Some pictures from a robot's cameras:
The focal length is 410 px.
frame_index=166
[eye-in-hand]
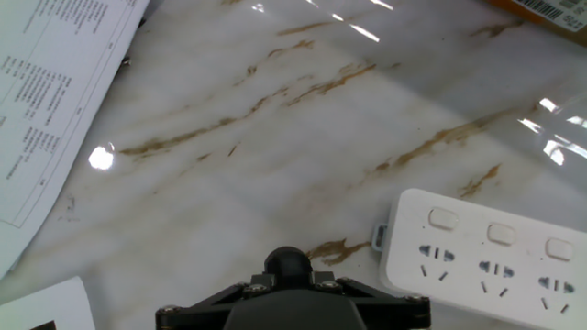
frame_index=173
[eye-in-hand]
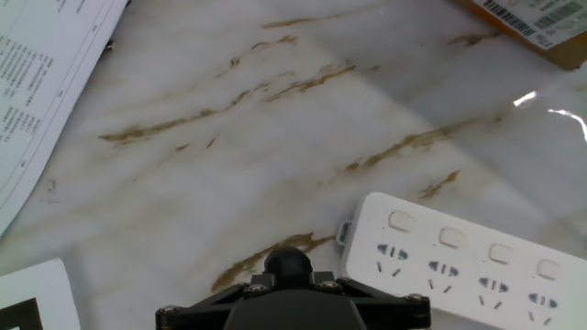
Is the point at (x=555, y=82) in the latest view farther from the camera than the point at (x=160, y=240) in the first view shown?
yes

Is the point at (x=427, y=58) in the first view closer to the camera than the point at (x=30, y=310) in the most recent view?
no

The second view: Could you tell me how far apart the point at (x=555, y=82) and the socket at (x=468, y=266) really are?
about 20.7 cm

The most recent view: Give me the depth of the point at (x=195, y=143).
about 35.5 cm

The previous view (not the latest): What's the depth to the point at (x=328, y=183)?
about 33.4 cm

